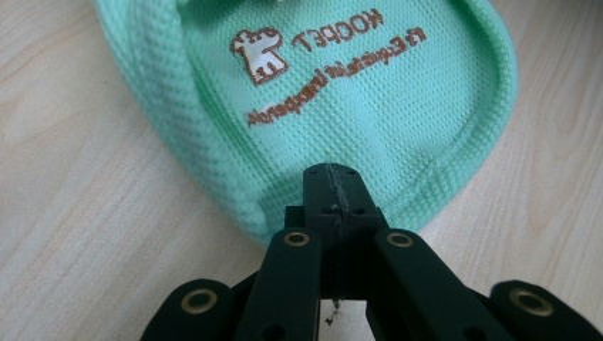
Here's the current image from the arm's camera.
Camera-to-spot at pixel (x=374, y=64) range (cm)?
12.8

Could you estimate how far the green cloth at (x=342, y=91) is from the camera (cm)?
12.0

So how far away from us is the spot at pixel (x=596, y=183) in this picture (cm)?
14.0

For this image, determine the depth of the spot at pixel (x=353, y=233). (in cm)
7.5

